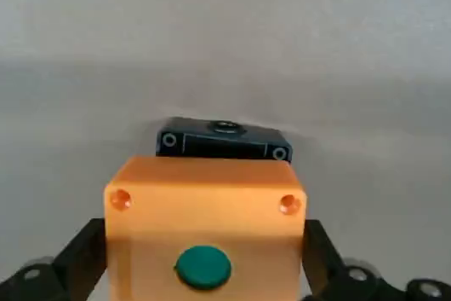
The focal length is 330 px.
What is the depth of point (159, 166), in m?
0.144
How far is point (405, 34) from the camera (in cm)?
19.1
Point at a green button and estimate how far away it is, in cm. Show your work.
Location: (202, 268)
Edge pixels: (174, 268), (231, 268)
Span in pixels = 231 - 174 = 57 px
True span: about 2.2 cm
Depth = focal length * true span / span in pixels = 330 * 2.2 / 57 = 12.7 cm
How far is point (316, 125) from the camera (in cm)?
20.1
